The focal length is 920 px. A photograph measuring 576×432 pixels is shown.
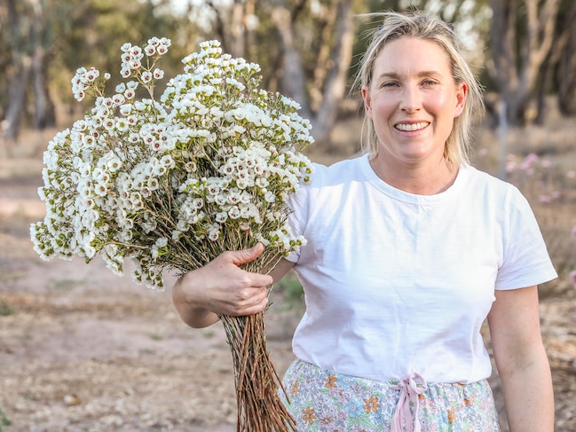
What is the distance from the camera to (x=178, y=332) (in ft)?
25.4

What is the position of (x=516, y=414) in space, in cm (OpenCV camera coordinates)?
(52, 45, 210)

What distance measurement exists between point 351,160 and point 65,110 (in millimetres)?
52212

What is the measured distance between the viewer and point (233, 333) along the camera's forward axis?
2.00 meters

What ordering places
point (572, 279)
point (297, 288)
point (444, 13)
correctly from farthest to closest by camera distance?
point (444, 13) → point (297, 288) → point (572, 279)

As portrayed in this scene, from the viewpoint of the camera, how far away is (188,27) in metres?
30.3

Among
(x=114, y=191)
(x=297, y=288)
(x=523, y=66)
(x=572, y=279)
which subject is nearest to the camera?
(x=114, y=191)

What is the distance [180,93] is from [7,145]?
24950mm

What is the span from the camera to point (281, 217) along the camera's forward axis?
1977mm

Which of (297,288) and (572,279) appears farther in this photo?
(297,288)

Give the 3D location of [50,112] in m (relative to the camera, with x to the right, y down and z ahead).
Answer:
(-9.52, -4.16, 36.77)

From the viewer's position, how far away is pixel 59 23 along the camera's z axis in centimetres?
3410

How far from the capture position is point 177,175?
194 cm

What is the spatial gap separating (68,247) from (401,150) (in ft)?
2.51

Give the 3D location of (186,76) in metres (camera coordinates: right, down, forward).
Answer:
(-0.22, -0.30, 1.98)

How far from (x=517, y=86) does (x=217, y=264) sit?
19.8 meters

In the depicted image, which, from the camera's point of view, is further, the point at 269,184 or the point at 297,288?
the point at 297,288

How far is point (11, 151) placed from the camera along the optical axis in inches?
980

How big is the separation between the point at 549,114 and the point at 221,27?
9944 millimetres

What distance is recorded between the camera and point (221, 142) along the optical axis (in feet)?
6.32

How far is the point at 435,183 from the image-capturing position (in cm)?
208

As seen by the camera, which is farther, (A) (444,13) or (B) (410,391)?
(A) (444,13)

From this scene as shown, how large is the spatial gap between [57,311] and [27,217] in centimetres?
666
